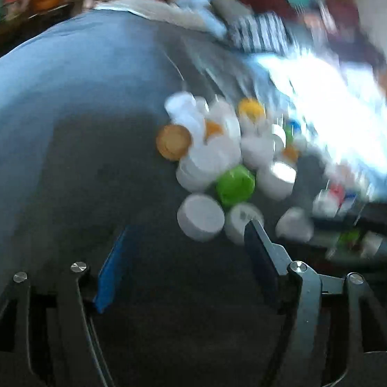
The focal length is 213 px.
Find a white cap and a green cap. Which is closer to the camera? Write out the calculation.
White cap: pixel (200, 222), depth ≈ 13.4 cm
Green cap: pixel (234, 184), depth ≈ 15.7 cm
Depths: 13.4 < 15.7
Answer: white cap
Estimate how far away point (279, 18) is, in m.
0.590
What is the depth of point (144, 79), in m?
0.253
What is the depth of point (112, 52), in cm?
28.2
